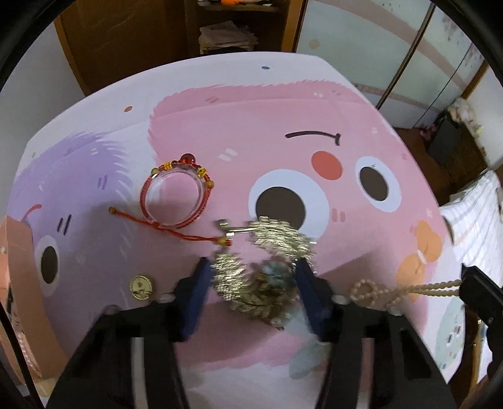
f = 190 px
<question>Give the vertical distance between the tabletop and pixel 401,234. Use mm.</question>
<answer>0</answer>
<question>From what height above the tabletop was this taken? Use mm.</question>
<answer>139</answer>
